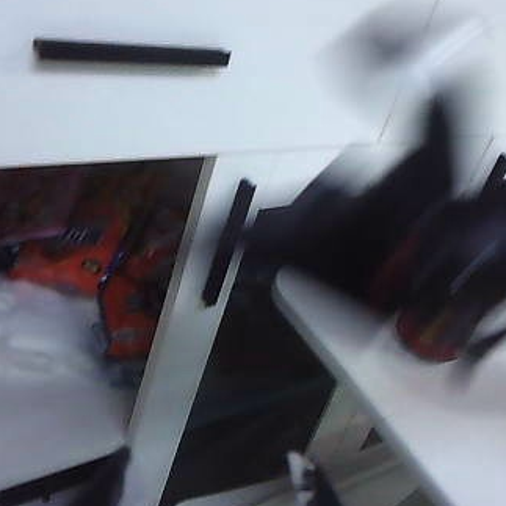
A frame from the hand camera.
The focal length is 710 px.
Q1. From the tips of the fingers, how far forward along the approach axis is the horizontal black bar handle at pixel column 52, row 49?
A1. 393 mm

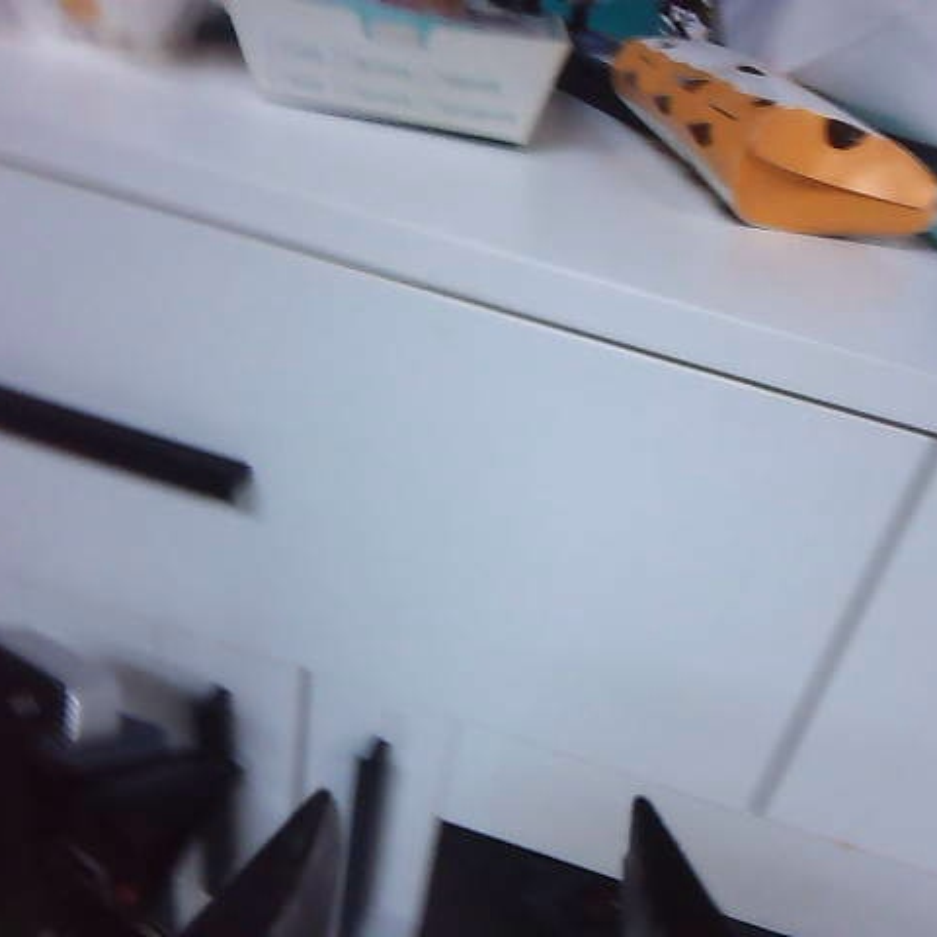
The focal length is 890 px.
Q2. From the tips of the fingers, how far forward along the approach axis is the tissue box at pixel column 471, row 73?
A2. 307 mm

